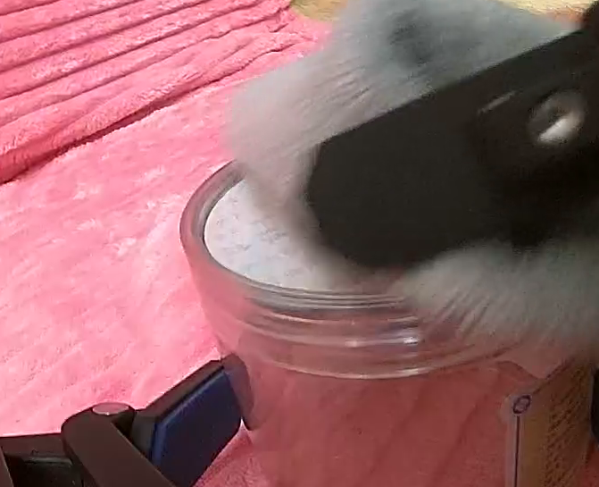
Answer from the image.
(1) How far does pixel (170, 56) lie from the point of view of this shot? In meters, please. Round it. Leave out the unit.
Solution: 0.59
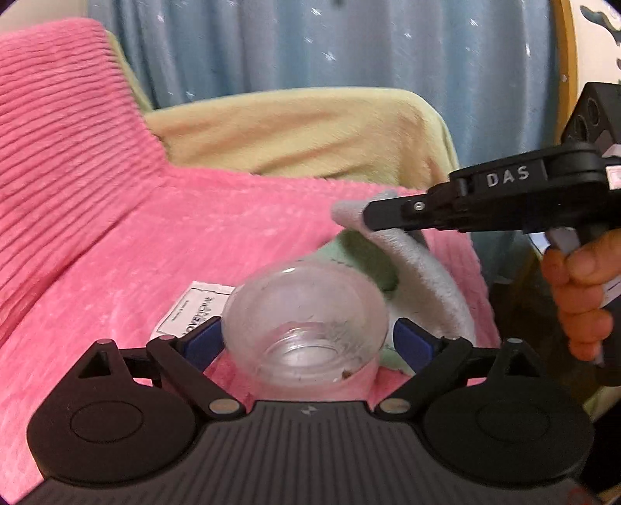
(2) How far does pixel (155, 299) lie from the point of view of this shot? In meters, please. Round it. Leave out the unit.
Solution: 0.30
